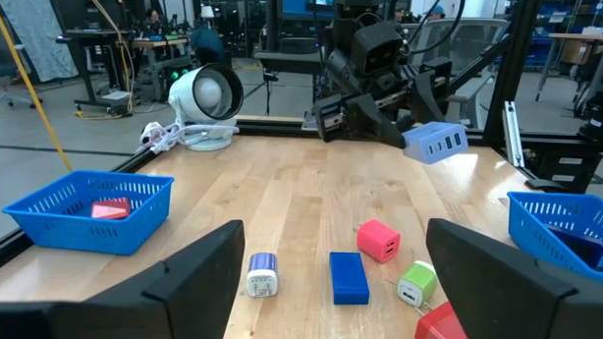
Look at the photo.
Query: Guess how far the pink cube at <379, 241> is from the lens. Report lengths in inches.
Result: About 14.1 inches.
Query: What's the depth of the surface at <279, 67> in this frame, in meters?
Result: About 1.237 meters.
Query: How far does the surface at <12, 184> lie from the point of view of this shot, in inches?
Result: About 91.4 inches.
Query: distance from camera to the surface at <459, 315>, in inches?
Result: About 3.4 inches.
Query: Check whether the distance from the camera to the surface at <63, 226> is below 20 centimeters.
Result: No.
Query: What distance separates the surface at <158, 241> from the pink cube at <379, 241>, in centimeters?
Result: About 27.4 centimeters.
